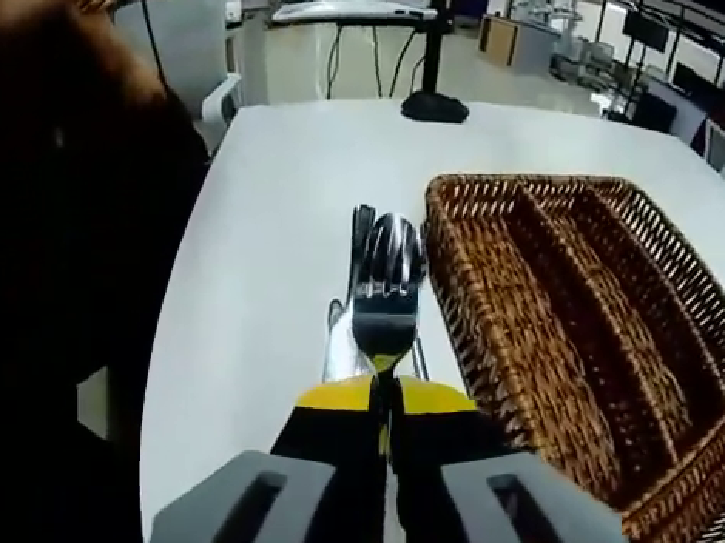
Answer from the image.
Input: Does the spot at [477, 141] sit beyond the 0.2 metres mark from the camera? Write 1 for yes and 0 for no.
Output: 1
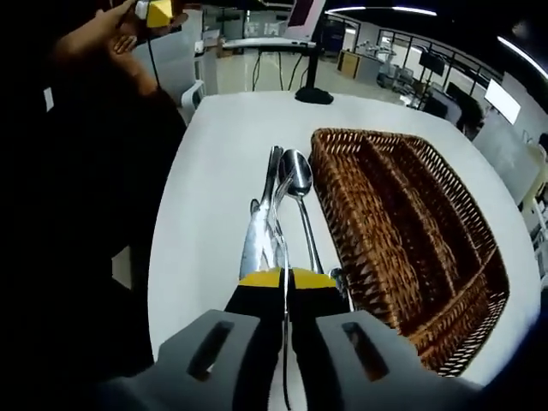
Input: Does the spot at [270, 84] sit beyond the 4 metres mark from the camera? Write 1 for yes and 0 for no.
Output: 0
